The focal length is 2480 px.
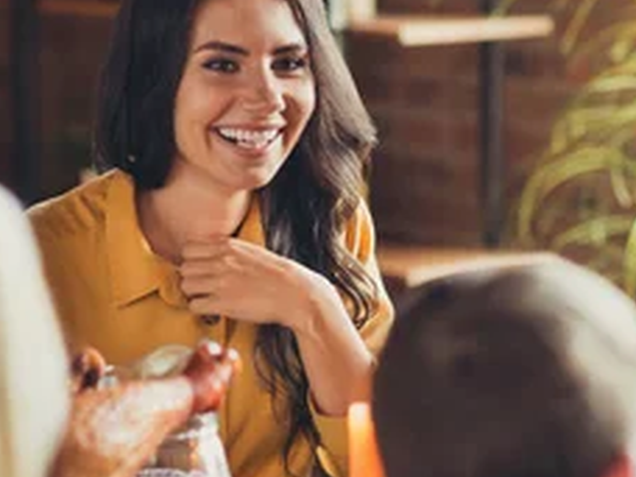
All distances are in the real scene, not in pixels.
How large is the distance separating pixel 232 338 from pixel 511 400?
1.47 m

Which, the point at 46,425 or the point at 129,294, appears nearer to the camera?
the point at 46,425

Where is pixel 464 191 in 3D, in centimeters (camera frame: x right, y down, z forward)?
(30, -10, 508)

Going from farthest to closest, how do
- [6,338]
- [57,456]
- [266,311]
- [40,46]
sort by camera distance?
[40,46] > [266,311] > [57,456] > [6,338]

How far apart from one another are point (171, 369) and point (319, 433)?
82 centimetres

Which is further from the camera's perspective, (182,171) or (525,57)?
(525,57)

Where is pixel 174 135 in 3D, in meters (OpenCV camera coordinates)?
(-0.17, -0.12, 2.98)

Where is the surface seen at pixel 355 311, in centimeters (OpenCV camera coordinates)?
(4, 9, 296)

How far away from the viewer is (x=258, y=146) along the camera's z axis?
294 cm

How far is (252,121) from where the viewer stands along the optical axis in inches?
115

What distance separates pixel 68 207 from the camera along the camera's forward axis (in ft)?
9.71

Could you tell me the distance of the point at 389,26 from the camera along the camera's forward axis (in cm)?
467

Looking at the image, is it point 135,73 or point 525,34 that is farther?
point 525,34

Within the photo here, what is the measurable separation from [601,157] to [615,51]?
210 millimetres

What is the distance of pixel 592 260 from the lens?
4.81 meters

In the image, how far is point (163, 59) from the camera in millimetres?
2979

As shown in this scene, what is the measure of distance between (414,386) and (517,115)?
3.56 m

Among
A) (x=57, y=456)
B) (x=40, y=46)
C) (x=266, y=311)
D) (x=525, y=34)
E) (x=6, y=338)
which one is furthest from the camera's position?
(x=40, y=46)

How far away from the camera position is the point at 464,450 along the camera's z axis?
1.44m

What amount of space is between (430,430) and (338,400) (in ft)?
4.39

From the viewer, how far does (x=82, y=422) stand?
6.03 ft

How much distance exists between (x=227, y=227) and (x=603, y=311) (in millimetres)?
1576

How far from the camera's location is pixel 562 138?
484 cm
